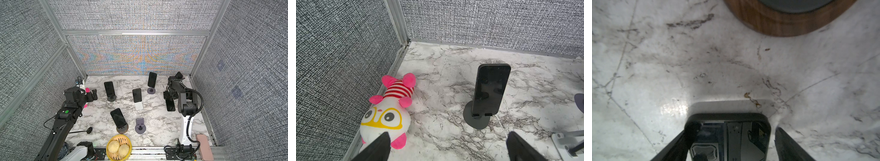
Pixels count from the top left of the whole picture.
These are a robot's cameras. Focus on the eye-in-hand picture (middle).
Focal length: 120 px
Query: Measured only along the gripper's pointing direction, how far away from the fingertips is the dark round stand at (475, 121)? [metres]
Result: About 0.200 m along the axis.
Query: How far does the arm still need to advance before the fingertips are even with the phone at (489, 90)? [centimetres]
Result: Roughly 17.2 cm.
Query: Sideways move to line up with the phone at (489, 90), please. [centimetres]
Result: That's 10.4 cm right.
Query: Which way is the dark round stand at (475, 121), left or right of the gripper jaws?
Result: Right, I think.
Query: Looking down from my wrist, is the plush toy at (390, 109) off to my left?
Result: yes
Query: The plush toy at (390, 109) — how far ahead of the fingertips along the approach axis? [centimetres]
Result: About 17.1 cm, forward only.
